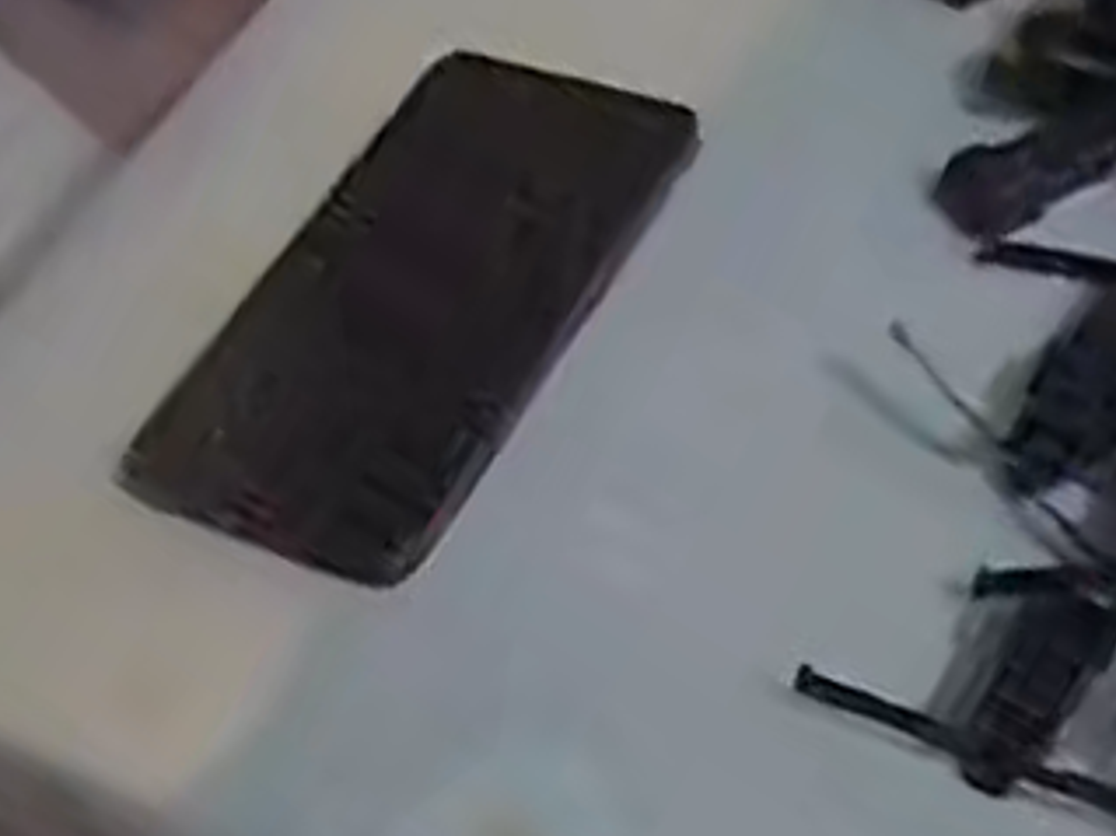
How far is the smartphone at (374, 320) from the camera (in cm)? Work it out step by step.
Edges: (570, 76), (252, 546)
Actual span parallel to the image plane: about 14.2 cm
Span in pixels = sqrt((570 - 252)^2 + (546 - 76)^2) = 567 px
Focal length: about 2030 px
Depth = focal length * actual span / span in pixels = 2030 * 14.2 / 567 = 50.8 cm
